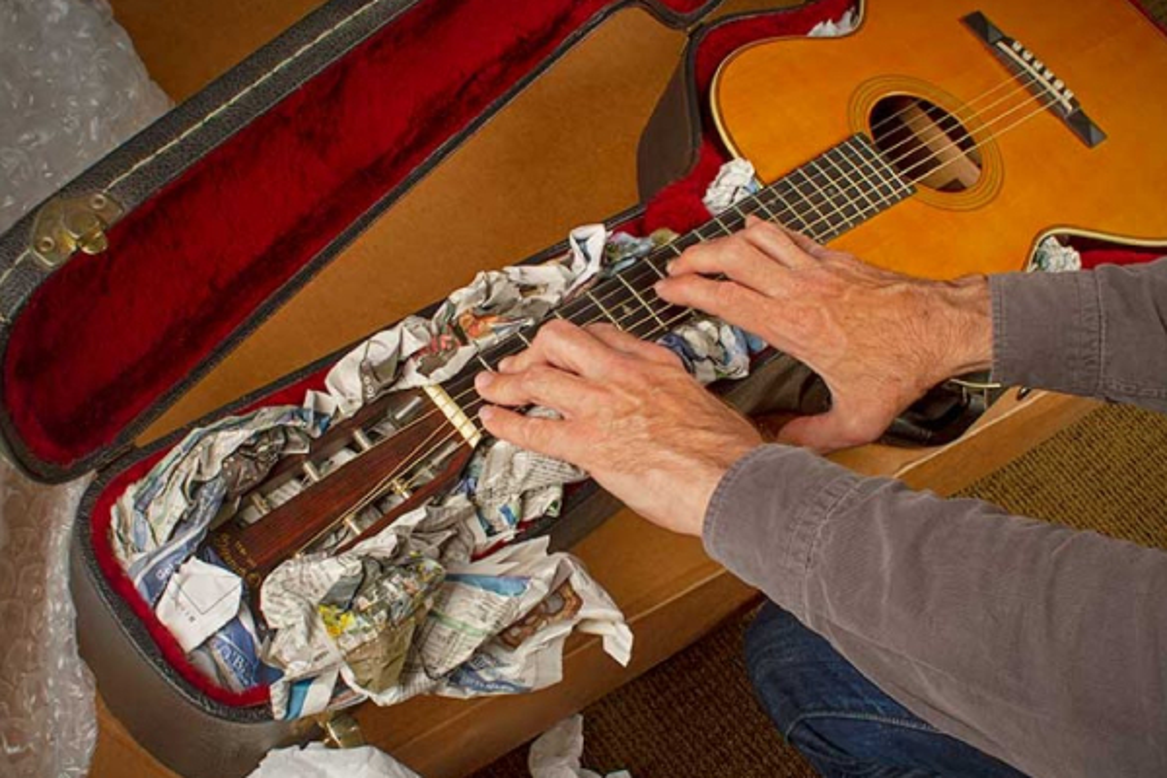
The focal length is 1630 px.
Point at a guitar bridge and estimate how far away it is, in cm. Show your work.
Position in the image: (1035, 78)
Opposite edges: (969, 14), (1101, 141)
Size in the image = √((1101 - 969)² + (141 - 14)²) = 183 px
True size ≈ 14.9 cm
Distance = focal length · true size / size in the image = 1630 · 14.9 / 183 = 132.7 cm
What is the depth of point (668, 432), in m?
0.954
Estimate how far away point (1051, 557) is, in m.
0.876
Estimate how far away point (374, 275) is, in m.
1.338
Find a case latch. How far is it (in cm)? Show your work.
Position in the image: (72, 228)
Opposite edges: (32, 251), (115, 203)
Size in the image = √((115 - 32)² + (251 - 203)²) = 96 px
True size ≈ 5.3 cm
Distance = focal length · true size / size in the image = 1630 · 5.3 / 96 = 90.0 cm
